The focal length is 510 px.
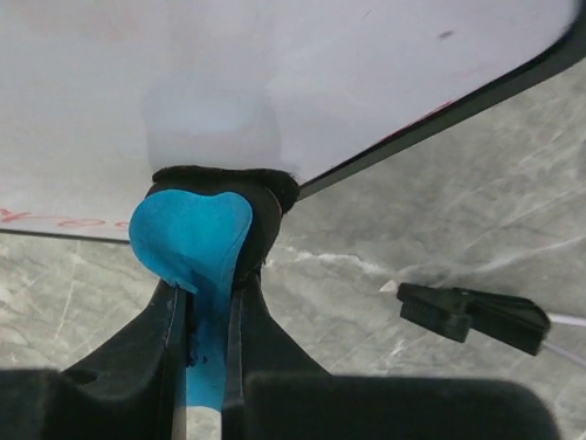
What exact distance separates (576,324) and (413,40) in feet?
0.866

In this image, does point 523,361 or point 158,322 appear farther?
point 523,361

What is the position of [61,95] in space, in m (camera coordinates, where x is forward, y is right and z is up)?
(0.088, -0.042, 0.023)

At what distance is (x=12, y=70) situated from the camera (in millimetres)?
79

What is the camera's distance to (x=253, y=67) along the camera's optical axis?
0.081 m

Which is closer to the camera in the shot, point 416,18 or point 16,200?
point 416,18

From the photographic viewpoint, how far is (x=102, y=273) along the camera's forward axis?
242 mm

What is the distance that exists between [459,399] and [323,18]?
53 millimetres

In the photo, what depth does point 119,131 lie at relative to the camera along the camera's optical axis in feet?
0.338

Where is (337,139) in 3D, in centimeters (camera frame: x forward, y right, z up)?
(10.9, 0.9, 1.7)

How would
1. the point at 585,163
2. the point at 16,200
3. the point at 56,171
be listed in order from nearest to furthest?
the point at 56,171 → the point at 16,200 → the point at 585,163

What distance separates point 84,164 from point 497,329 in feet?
0.683

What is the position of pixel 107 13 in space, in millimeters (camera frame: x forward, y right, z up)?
(67, -26, 28)

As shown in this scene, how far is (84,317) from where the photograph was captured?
24.8 cm

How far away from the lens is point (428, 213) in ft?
0.848

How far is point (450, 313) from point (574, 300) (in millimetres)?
88

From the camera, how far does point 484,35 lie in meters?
0.075

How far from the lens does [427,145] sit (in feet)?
0.815

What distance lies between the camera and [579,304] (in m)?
0.287

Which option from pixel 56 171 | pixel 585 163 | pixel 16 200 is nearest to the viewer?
pixel 56 171

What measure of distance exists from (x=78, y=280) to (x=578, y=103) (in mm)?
254

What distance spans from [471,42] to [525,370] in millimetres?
264

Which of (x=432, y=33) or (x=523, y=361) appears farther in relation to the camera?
(x=523, y=361)
